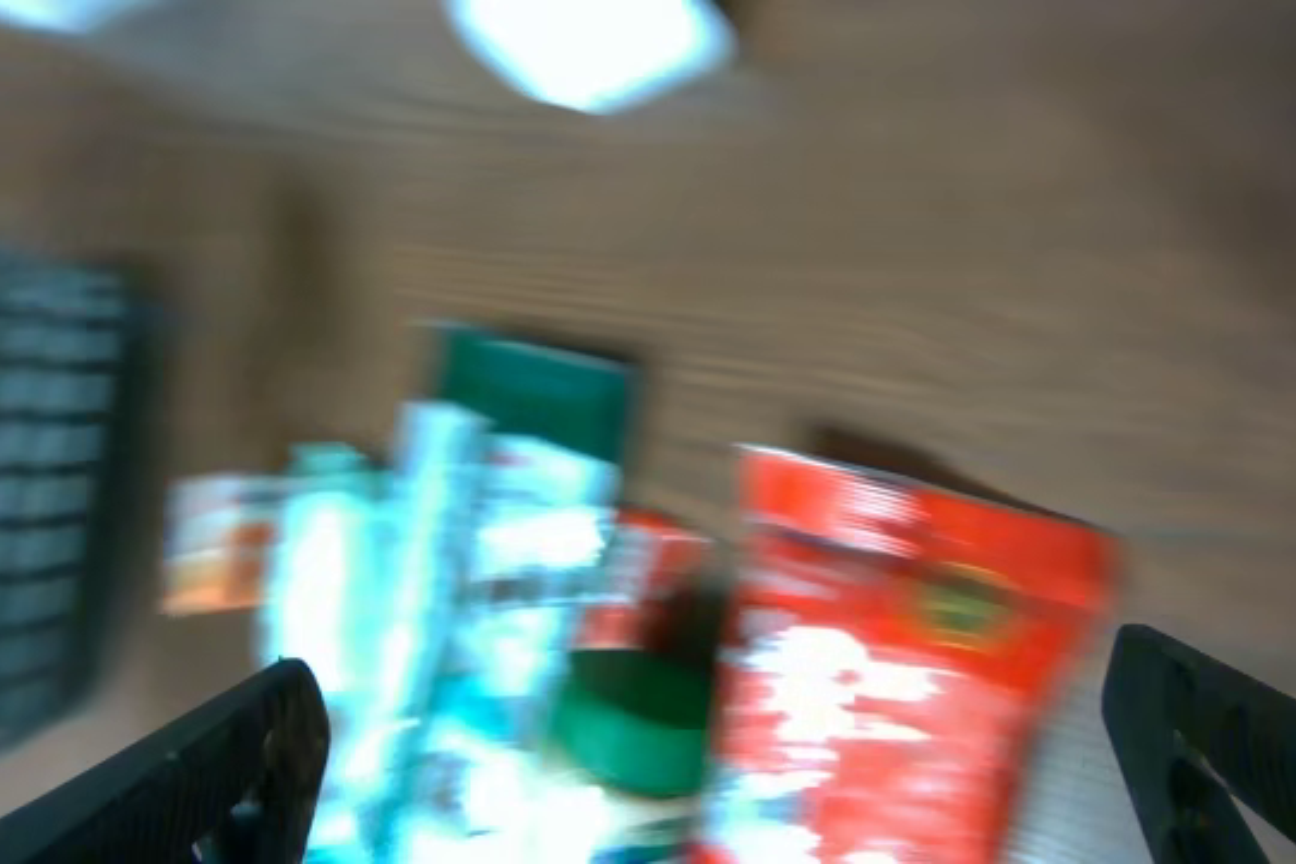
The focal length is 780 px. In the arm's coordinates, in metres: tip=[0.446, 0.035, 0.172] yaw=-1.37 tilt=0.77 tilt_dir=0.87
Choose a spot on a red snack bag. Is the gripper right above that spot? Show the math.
Red snack bag: at (922, 591)
Going straight down, the gripper lands at: (972, 621)
Gap right in the image ≈ -0.015 m
Gap up in the image ≈ 0.008 m
Image right, in the arm's axes = (cos(yaw), sin(yaw)) = (cos(-1.37), sin(-1.37)) = (0.199, -0.980)
Image up, in the arm's axes = (-sin(yaw), cos(yaw)) = (0.980, 0.199)
Move = gap right × image right + gap up × image up = -0.015 × (0.199, -0.980) + 0.008 × (0.980, 0.199) = (0.005, 0.016) m
Goal = tip + move = (0.446, 0.035) + (0.005, 0.016) = (0.451, 0.051) m
Length of the move = √(0.005² + 0.016²) = 0.017 m
Lined up (within 0.02 m)? 0.017 < 0.02, so yes
